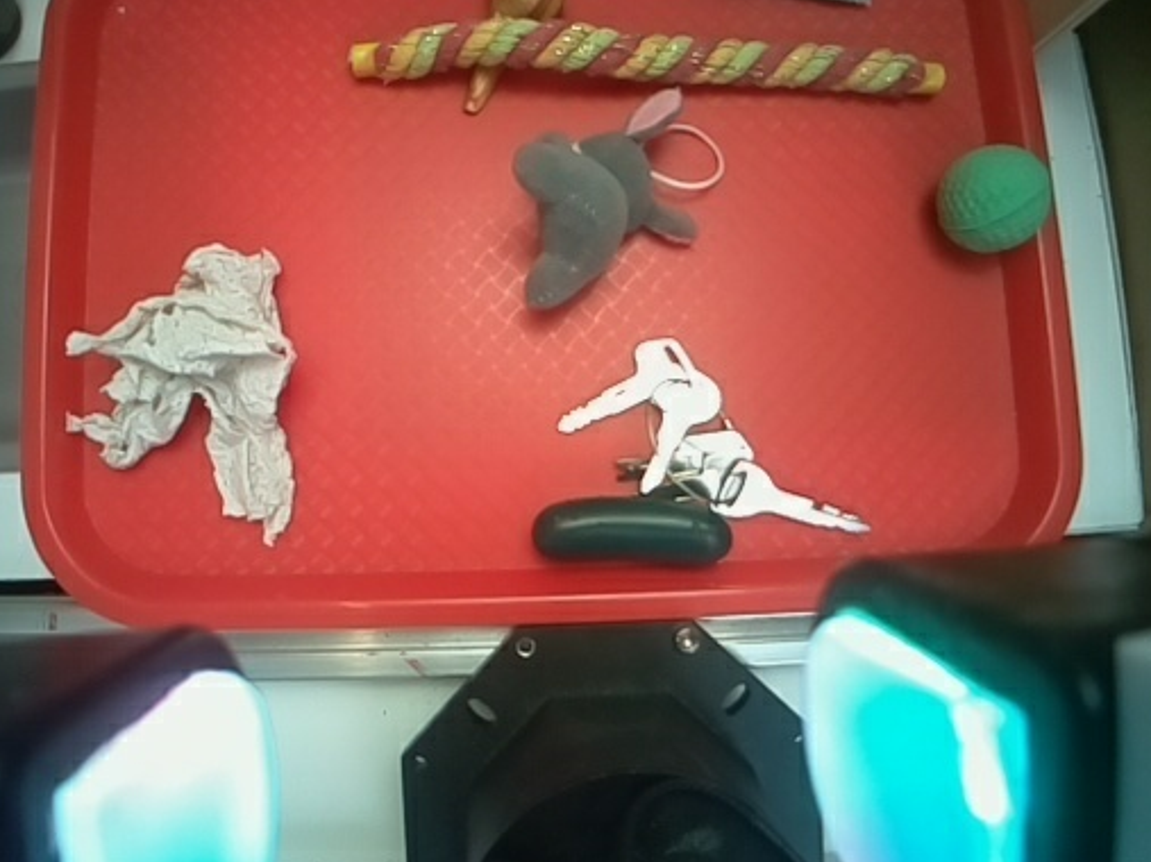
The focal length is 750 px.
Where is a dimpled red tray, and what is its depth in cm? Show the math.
Location: (307, 534)
Edge pixels: (28, 266), (1056, 234)
Apparent span = √((1056 - 28)² + (266 - 234)²) = 1028 px
Physical span ≈ 41.9 cm
Distance from the camera = focal length × physical span / apparent span = 750 × 41.9 / 1028 = 30.6 cm
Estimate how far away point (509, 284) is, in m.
0.307
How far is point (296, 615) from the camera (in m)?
0.283
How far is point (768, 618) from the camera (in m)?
0.290
